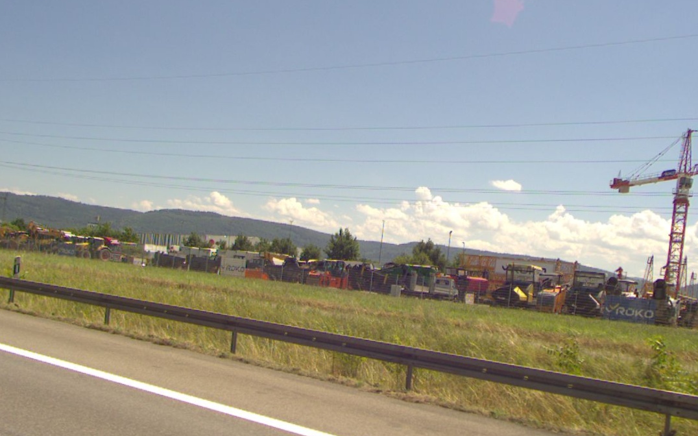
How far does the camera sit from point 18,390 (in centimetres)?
701

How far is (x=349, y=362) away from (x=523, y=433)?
530 centimetres

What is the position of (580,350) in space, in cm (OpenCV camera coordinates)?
(496, 270, 1330)

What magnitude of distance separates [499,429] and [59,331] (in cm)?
927

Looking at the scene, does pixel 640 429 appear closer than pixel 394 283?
Yes

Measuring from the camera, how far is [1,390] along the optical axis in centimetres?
692

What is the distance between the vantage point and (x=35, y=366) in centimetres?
860

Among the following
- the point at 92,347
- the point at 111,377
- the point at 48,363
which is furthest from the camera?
the point at 92,347

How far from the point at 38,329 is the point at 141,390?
19.2ft

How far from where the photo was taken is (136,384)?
8527 millimetres

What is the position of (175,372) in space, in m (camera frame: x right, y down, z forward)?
(-2.61, 2.24, 9.55)

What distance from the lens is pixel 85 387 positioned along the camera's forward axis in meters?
7.53

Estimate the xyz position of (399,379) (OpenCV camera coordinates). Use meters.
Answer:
(1.02, 3.07, 12.42)

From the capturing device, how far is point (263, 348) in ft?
51.1

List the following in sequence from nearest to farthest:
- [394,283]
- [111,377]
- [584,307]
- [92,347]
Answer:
[111,377], [92,347], [584,307], [394,283]

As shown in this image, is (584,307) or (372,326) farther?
(584,307)

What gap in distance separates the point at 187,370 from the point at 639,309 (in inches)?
1604

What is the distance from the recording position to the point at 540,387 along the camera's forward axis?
9.15 m

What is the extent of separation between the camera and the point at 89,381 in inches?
317

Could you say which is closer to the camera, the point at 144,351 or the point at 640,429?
the point at 640,429

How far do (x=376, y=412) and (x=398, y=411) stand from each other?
0.46 m

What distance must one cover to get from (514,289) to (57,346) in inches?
1857

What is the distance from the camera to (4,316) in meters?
14.8
